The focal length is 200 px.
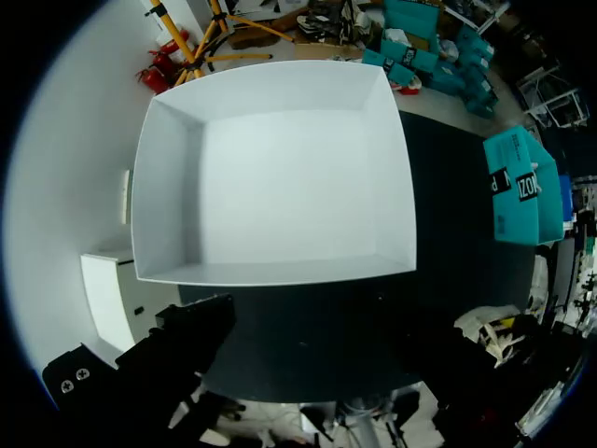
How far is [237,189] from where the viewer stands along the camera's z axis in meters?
0.34

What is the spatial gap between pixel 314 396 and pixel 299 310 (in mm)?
255

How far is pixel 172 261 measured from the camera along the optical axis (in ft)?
0.99

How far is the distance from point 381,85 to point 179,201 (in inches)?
16.20

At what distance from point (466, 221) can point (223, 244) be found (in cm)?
53.4

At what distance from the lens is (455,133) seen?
34.6 cm

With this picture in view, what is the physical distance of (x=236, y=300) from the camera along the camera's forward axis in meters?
0.35

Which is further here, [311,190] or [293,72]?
[311,190]

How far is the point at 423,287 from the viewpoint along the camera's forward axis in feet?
1.14

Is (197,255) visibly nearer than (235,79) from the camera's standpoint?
No

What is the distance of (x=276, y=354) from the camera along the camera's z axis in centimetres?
34.8

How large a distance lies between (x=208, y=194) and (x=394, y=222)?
1.067 ft

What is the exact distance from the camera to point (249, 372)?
0.35m

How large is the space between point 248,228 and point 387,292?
29.1 cm

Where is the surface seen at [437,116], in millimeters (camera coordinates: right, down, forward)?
(1081, -913, 1121)

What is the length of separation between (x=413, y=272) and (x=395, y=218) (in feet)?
0.55

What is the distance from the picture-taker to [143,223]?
0.749 feet

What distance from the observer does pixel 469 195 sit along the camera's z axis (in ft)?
1.14

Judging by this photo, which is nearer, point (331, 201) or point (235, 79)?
point (235, 79)

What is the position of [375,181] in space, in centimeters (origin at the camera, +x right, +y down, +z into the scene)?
(12.5, -8.4, 32.3)

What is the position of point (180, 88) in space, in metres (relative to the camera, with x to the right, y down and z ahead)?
(-0.196, -0.224, 0.205)
